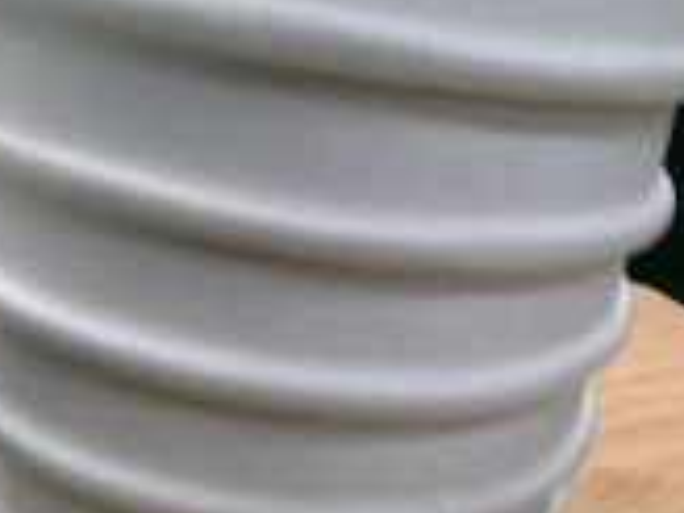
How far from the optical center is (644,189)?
0.091 metres

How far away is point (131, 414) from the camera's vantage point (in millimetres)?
78

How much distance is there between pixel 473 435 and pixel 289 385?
0.068 feet

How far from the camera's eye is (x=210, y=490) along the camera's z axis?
8.2 cm

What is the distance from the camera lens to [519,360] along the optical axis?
0.085 metres

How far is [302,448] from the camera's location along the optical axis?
8.0 cm

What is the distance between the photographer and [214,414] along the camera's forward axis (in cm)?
7.9

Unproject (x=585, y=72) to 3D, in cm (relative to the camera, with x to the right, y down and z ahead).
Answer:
(1.9, -1.5, 7.6)

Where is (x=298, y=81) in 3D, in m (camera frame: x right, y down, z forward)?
(-0.003, -0.013, 0.071)

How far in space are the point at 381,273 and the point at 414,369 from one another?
0.033ft

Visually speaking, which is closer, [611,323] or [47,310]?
[47,310]

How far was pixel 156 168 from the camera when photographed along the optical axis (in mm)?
74

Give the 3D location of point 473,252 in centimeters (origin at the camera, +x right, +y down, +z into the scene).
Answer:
(1.1, 0.0, 7.6)

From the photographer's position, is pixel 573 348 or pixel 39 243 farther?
pixel 573 348

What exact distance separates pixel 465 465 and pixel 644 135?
3.5 centimetres

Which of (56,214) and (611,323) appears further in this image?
(611,323)

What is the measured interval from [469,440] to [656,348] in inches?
19.92

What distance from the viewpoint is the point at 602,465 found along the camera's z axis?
0.431m

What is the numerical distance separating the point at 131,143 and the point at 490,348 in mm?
36

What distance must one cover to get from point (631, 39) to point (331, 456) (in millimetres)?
44

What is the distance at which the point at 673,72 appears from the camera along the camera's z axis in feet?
0.273
